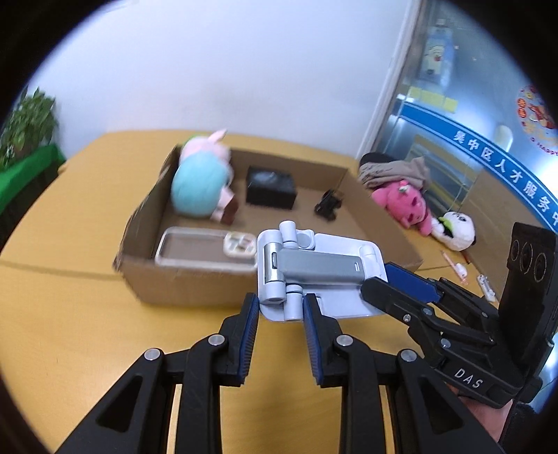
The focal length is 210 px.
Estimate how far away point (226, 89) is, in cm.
71.4
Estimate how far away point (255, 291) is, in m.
0.229
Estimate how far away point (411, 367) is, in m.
0.057
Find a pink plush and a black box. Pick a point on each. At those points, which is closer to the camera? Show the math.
Pink plush: pixel (401, 199), depth ~ 55.3 cm
Black box: pixel (268, 188), depth ~ 41.3 cm
Compare the depths: 41.3 < 55.3
Closer: black box
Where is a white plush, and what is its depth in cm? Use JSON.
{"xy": [454, 229], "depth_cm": 53.9}
